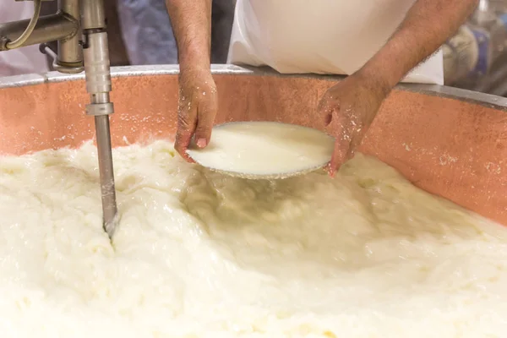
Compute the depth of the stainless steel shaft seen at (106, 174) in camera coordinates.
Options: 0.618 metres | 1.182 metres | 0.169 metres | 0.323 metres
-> 1.182 metres
